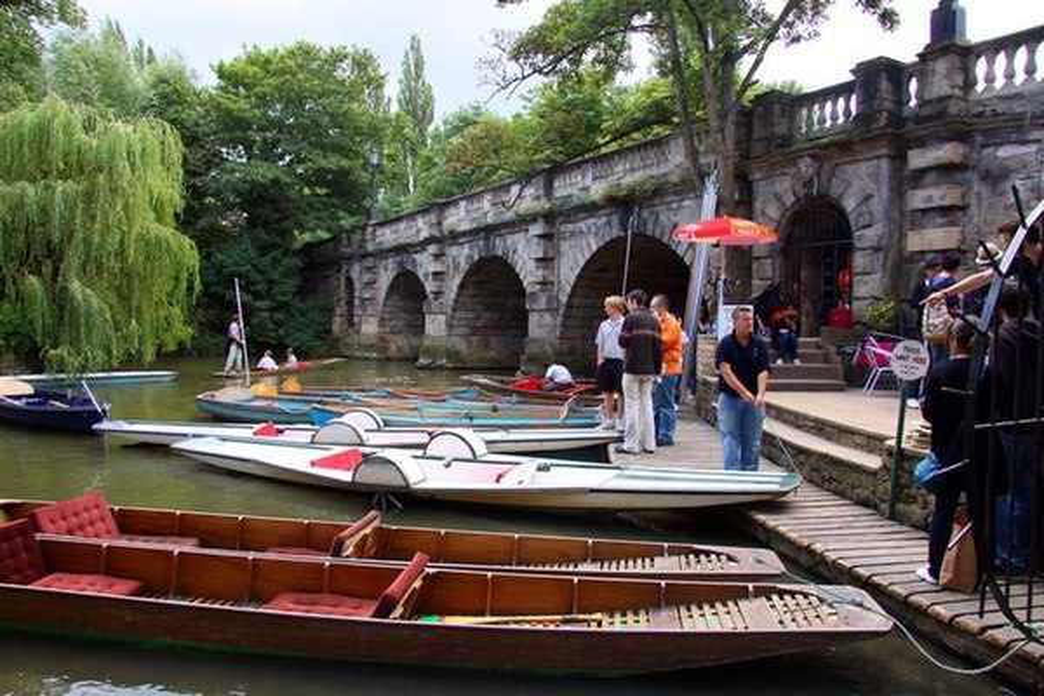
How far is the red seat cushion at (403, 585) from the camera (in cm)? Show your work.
Edges: (426, 554), (374, 618)
Real size ≈ 41.7 cm
Size in the image = √((426 − 374)² + (618 − 554)²) = 82 px
Focal length ≈ 840 px
Depth = focal length × real size ÷ size in the image = 840 × 41.7 ÷ 82 = 427.2 cm
